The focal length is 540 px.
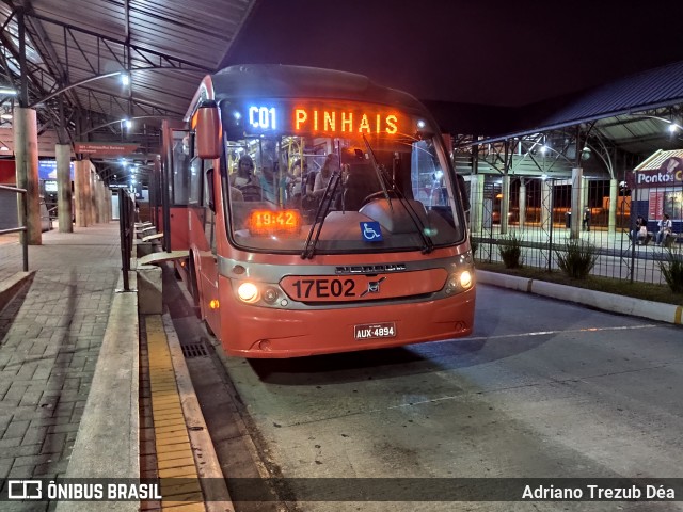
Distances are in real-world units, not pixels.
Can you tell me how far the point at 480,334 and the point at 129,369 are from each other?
461 centimetres

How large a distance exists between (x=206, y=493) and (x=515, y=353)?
4283 millimetres

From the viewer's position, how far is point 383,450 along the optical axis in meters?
4.02

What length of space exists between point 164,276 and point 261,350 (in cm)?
919

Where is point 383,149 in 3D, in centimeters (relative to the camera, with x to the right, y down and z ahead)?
(43, -108, 554)

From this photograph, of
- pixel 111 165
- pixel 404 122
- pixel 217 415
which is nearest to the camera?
pixel 217 415

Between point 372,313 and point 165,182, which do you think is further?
point 165,182

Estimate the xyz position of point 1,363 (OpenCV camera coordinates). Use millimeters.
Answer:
(-3383, 1068, 5402)

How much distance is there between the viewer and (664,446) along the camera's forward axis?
400cm

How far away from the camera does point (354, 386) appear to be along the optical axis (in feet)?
17.7

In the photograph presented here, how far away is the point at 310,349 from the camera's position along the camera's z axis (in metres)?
4.80

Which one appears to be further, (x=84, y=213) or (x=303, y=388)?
(x=84, y=213)

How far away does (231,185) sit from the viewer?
5141 mm

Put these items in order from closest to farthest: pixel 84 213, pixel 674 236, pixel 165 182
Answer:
pixel 165 182 → pixel 674 236 → pixel 84 213

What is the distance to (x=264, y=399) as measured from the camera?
5.09 meters

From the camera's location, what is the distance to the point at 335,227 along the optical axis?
5.07 meters

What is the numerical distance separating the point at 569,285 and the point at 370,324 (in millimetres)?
7215

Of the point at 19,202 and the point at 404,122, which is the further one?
the point at 19,202

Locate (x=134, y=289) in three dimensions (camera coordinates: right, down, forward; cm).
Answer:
(-315, 51, 829)

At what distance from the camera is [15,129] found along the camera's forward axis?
1680 cm

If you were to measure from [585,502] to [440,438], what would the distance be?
1.15 meters

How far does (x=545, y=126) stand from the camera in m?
21.1

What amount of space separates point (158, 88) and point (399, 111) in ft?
61.6
